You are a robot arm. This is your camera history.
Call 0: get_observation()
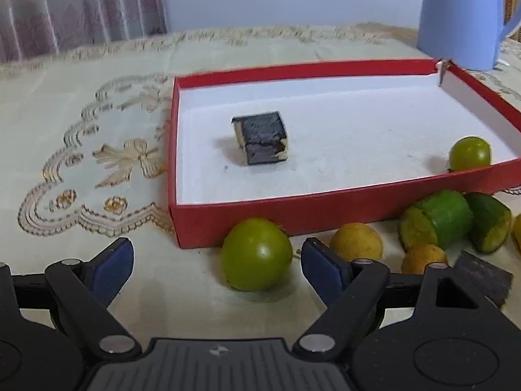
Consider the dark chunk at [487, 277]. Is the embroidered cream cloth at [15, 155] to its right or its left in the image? left
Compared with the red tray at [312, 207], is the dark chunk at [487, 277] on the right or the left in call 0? right
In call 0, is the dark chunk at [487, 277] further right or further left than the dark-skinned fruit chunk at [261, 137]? right
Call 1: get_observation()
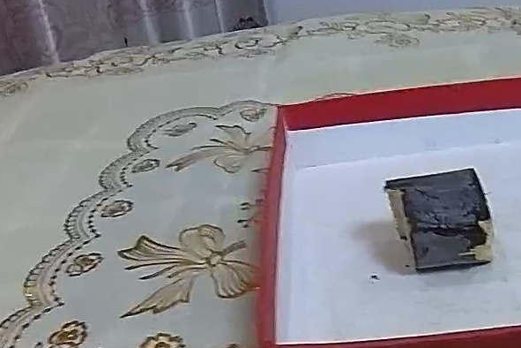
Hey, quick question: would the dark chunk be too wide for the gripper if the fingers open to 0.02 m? Yes
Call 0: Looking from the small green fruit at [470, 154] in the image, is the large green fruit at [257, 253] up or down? down
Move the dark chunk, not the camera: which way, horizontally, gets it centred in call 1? left
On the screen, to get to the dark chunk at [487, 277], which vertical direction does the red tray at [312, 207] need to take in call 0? down
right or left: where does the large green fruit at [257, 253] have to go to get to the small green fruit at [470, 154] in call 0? right
